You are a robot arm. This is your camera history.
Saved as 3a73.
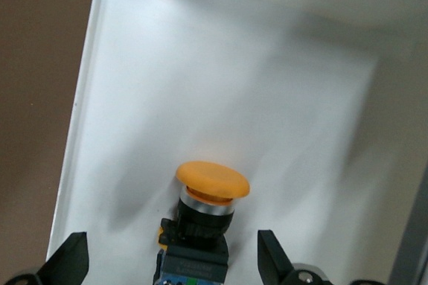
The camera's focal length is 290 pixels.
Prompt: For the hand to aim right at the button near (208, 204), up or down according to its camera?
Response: up

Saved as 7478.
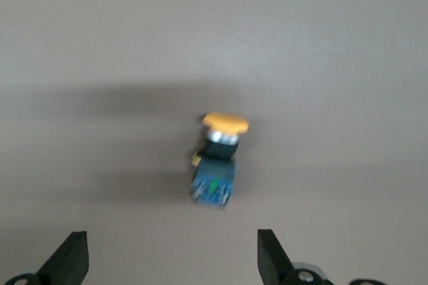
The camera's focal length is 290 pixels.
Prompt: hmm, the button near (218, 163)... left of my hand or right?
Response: right

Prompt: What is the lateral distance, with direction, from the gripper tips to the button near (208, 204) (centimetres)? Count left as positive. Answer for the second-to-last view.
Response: -2.0

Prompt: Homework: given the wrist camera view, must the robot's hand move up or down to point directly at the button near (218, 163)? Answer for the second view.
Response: up

